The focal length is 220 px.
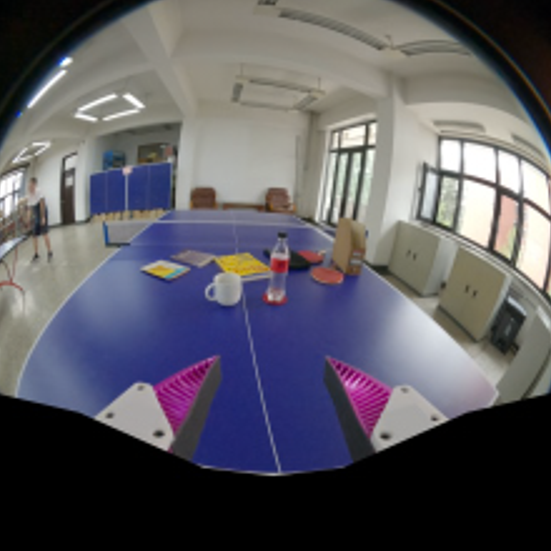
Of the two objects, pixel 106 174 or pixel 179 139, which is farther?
pixel 179 139

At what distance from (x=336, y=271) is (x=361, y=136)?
480.4 cm

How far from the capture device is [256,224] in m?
1.98

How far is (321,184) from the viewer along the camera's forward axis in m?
5.80

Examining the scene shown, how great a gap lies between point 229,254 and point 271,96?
5.52 meters

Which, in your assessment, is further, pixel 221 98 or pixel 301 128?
pixel 301 128

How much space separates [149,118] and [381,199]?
21.261 ft

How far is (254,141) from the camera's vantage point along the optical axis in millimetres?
5510

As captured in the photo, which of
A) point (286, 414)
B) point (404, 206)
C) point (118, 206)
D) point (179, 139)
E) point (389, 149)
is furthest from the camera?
point (179, 139)

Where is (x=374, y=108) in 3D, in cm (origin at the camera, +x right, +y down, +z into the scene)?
(194.1, -325.7, 296.1)

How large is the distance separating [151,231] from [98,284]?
870 millimetres

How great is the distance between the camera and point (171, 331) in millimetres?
556

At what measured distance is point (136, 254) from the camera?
1.04 metres

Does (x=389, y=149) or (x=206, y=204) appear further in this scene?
(x=206, y=204)

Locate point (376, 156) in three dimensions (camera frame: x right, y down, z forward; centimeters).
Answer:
(166.8, -195.5, 292.2)

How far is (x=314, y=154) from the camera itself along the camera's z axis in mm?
5877

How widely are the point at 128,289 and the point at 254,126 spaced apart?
20.803 ft

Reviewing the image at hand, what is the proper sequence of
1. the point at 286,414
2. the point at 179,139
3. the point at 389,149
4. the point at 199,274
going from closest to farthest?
1. the point at 286,414
2. the point at 199,274
3. the point at 389,149
4. the point at 179,139

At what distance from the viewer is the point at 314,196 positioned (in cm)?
620.3

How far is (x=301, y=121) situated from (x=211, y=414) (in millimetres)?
7220

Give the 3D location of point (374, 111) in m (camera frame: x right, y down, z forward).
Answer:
(1.934, -3.196, 2.985)

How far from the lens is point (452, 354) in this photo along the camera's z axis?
53.3cm

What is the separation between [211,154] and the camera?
17.788 feet
